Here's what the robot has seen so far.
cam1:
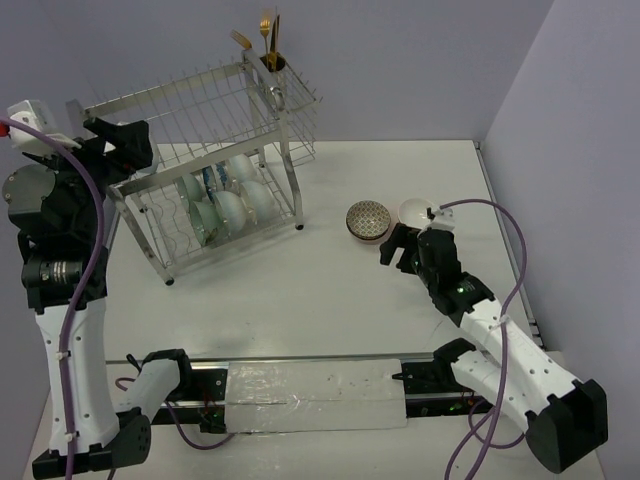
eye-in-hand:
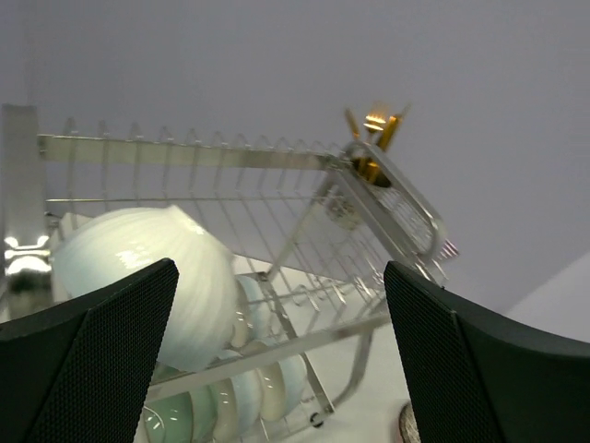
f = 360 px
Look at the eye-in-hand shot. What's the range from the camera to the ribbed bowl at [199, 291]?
It's 7.8 inches away.
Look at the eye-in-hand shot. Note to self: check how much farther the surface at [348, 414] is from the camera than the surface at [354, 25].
That's about 5.5 inches.
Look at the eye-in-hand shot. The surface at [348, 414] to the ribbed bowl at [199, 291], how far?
It's about 22.6 inches.
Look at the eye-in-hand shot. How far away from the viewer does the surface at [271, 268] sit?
About 27.3 inches from the camera.
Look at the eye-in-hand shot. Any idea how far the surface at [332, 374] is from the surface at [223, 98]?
~21.4 inches
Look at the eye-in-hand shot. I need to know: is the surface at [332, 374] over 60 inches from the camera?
no
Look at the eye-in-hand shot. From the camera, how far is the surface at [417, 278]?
4.8 inches from the camera.
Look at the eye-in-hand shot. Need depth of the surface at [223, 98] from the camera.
22.6 inches from the camera.
